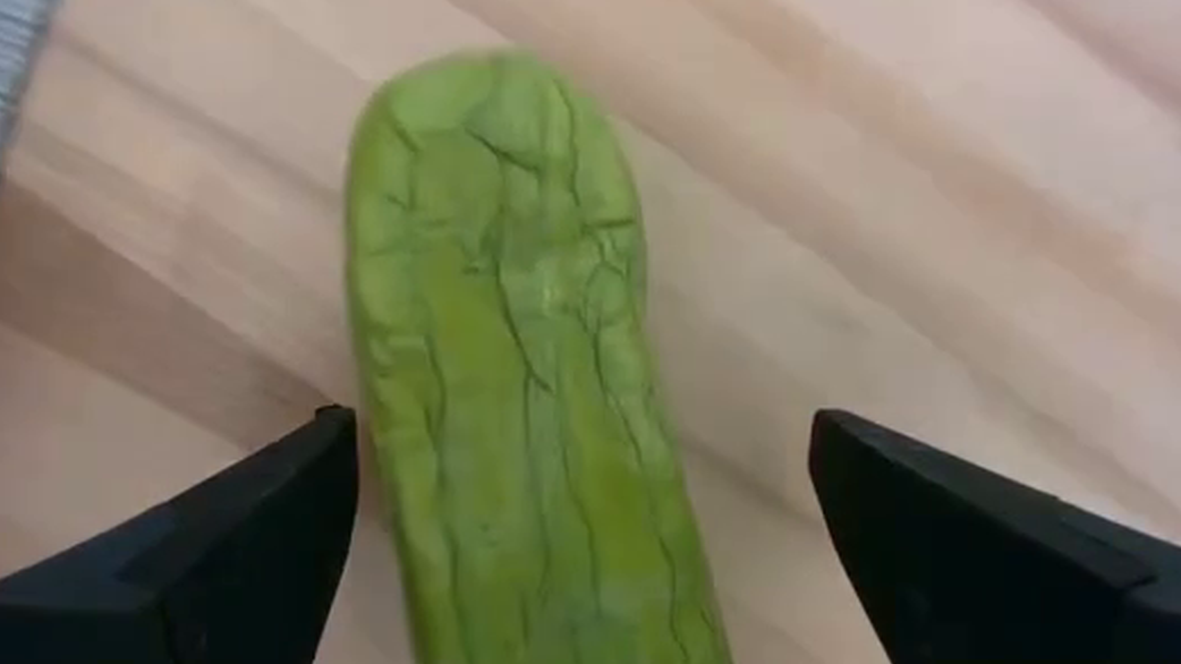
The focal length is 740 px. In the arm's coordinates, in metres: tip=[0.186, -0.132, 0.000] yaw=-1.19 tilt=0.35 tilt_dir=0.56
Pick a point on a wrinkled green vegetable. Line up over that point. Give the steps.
Wrinkled green vegetable: pixel (556, 574)
Where the gripper would land: (599, 434)
Gap right in the image ≈ -0.005 m
Gap up in the image ≈ -0.016 m
Image right, in the arm's axes = (cos(yaw), sin(yaw)) = (cos(-1.19), sin(-1.19)) = (0.372, -0.928)
Image up, in the arm's axes = (-sin(yaw), cos(yaw)) = (0.928, 0.372)
Move = gap right · image right + gap up · image up = -0.005 · (0.372, -0.928) + (-0.016) · (0.928, 0.372) = (-0.017, -0.001) m
Goal = tip + move = (0.186, -0.132) + (-0.017, -0.001) = (0.169, -0.133) m
Distance to move = √((-0.017)² + (-0.001)²) = 0.017 m
Lined up already (within 0.02 m)? 0.017 < 0.02, so yes
